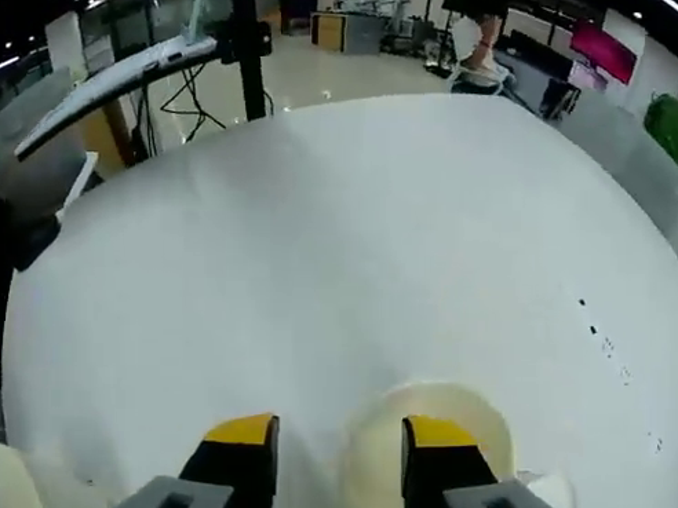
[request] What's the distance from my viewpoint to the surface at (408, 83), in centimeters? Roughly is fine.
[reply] Roughly 285 centimeters.
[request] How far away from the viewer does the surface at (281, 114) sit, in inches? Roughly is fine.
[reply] The depth is 17 inches.
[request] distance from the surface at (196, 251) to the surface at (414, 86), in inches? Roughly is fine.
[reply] Roughly 132 inches.
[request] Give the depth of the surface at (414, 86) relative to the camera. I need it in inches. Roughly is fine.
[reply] Approximately 110 inches.
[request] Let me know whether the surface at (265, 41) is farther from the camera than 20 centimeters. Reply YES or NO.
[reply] YES
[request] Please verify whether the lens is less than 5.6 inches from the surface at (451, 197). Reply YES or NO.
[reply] NO
